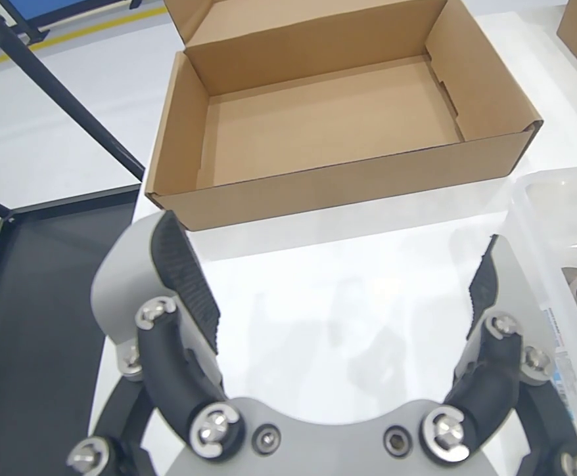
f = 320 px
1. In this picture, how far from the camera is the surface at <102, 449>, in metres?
~0.074 m
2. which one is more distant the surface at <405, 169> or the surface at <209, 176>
the surface at <209, 176>
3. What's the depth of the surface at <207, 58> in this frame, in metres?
~0.355 m
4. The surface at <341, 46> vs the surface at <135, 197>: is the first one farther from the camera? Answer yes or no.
no
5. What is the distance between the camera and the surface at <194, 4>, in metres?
~0.406 m
